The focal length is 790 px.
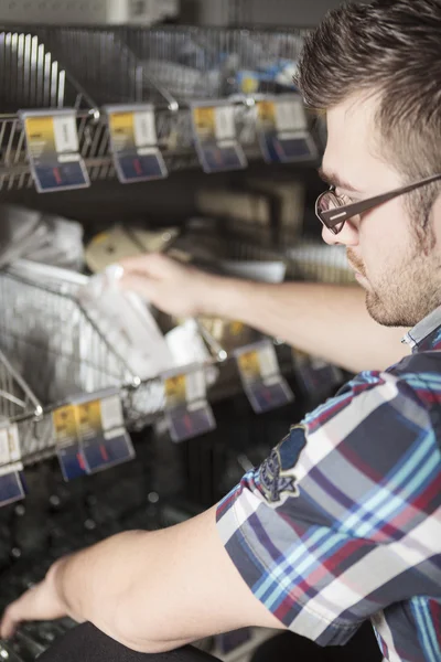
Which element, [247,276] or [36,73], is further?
[247,276]

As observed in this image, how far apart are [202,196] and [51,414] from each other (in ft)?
3.27

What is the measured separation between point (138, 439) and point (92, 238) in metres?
0.58

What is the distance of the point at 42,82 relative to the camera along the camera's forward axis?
153 centimetres

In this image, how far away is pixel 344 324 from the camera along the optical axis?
1.59 meters

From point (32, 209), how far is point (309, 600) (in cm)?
127

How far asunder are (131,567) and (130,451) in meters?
0.39

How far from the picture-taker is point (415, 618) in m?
0.87

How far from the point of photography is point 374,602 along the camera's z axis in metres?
0.82

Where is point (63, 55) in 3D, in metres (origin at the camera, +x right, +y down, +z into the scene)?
(-0.31, -0.55, 1.58)

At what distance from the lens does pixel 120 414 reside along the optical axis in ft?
4.54

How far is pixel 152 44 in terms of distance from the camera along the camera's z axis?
5.69 feet

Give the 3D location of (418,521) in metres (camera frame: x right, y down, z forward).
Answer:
(0.19, 0.19, 0.77)

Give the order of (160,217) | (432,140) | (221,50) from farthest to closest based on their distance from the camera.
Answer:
1. (160,217)
2. (221,50)
3. (432,140)

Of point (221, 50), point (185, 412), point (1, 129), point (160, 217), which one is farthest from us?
point (160, 217)

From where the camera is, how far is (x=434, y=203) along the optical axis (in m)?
0.87

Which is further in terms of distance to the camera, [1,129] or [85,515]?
[85,515]

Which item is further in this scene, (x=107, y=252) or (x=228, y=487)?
(x=228, y=487)

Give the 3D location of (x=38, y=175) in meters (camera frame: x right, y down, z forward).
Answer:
(-0.28, -0.24, 1.23)

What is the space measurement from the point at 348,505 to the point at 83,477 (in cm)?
132

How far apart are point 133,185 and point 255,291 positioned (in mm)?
643

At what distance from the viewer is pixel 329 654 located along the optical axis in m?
1.36

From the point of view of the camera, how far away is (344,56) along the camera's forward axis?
2.98 feet
